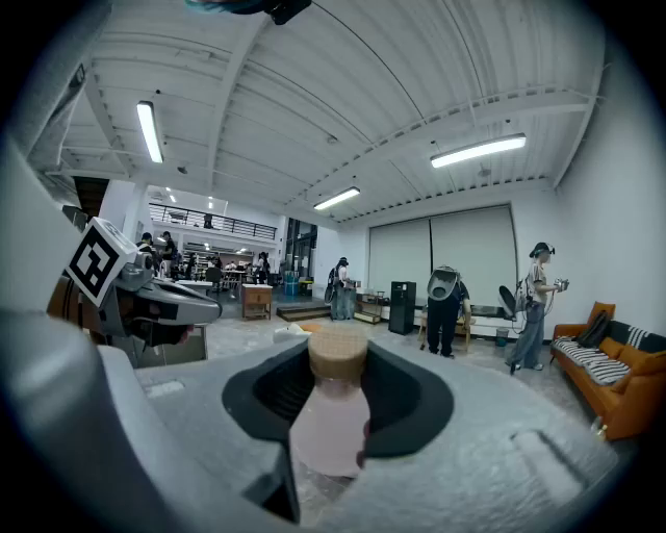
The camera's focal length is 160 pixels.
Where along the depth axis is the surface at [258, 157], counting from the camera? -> 215.3 centimetres
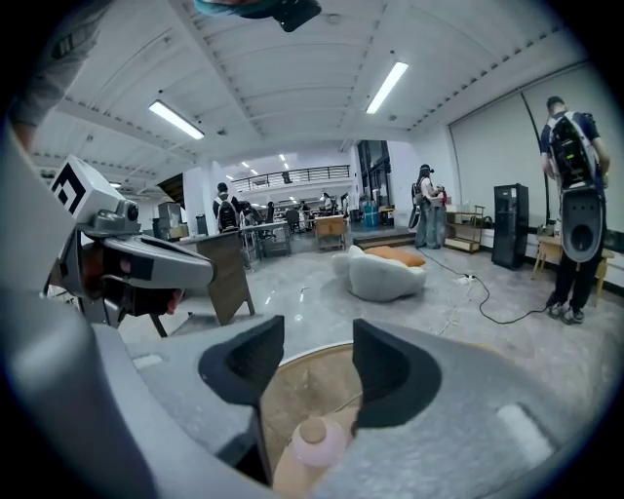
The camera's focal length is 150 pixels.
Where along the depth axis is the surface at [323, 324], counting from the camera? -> 105.5 centimetres
